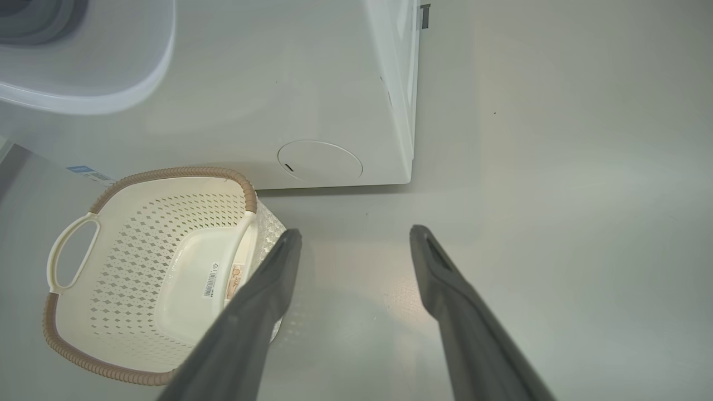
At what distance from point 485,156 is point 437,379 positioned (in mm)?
272

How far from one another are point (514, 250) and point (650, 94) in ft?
0.924

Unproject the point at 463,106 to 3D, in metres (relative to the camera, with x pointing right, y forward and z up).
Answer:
(0.163, 0.412, 0.138)

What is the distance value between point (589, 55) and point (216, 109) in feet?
1.654

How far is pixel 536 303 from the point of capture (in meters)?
0.272

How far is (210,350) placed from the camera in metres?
0.058

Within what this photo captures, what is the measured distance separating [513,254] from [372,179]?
183mm

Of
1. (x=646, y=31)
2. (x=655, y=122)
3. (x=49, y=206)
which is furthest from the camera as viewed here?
(x=49, y=206)

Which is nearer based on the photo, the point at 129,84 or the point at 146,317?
the point at 129,84

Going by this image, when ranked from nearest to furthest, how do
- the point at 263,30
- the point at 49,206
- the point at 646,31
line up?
1. the point at 263,30
2. the point at 646,31
3. the point at 49,206

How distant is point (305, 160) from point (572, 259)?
313mm

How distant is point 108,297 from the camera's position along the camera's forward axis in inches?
14.58

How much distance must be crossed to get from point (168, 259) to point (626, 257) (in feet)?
2.032

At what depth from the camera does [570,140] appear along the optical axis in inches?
13.33

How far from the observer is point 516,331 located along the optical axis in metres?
0.268

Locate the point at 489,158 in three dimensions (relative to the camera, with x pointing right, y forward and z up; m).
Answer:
(0.177, 0.359, 0.051)

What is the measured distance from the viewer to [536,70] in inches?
15.73

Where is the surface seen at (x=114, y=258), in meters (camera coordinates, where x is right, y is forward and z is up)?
(-0.346, 0.381, -0.088)

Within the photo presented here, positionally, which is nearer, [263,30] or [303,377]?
[263,30]

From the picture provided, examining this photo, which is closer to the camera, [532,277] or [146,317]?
[532,277]

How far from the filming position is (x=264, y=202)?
1.467 ft

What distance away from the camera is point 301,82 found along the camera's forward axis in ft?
0.726

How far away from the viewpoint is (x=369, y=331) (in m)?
0.315
